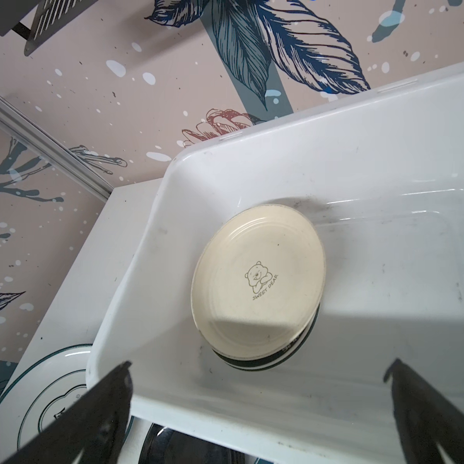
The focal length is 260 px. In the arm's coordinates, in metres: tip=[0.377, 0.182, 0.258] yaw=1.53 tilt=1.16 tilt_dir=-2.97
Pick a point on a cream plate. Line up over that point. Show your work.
Cream plate: pixel (259, 274)
Going straight down, the gripper lands at: (364, 414)
Gap right in the image ≈ -0.096 m
Gap up in the image ≈ 0.151 m
Image right, in the arm's axes = (cos(yaw), sin(yaw)) = (cos(1.53), sin(1.53)) = (0.041, 0.999)
Image up, in the arm's axes = (-sin(yaw), cos(yaw)) = (-0.999, 0.041)
Move = gap right · image right + gap up · image up = -0.096 · (0.041, 0.999) + 0.151 · (-0.999, 0.041) = (-0.155, -0.090) m
Goal = tip + move = (0.377, 0.182) + (-0.155, -0.090) = (0.222, 0.092) m
Length of the move = √((-0.155)² + (-0.090)²) = 0.179 m
Lined up before the move (within 0.02 m)? 0.179 ≥ 0.02, so no
